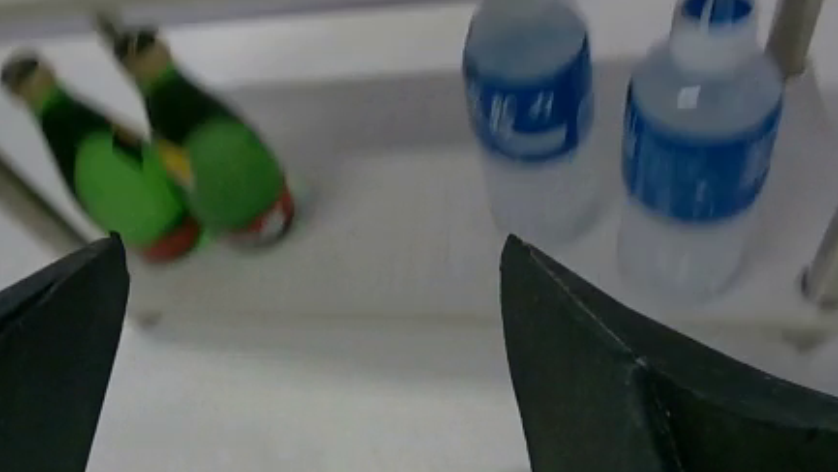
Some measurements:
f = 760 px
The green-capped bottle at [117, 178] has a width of 5.3 centimeters.
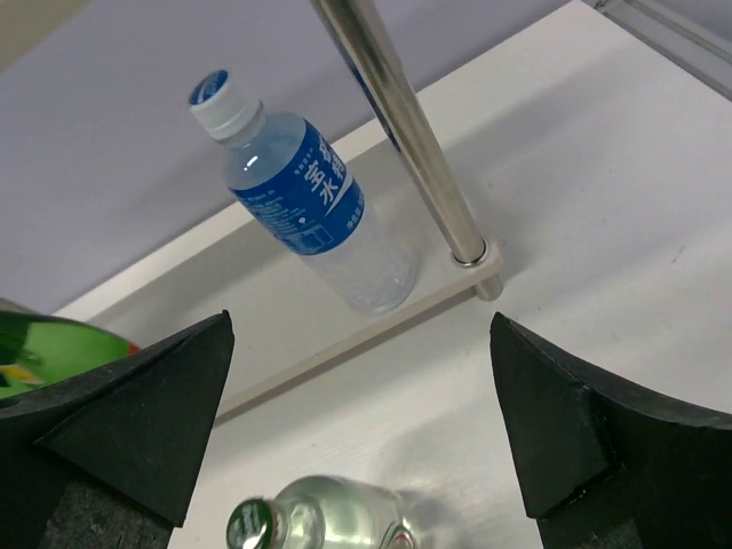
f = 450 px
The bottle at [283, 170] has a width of 6.1 centimeters.
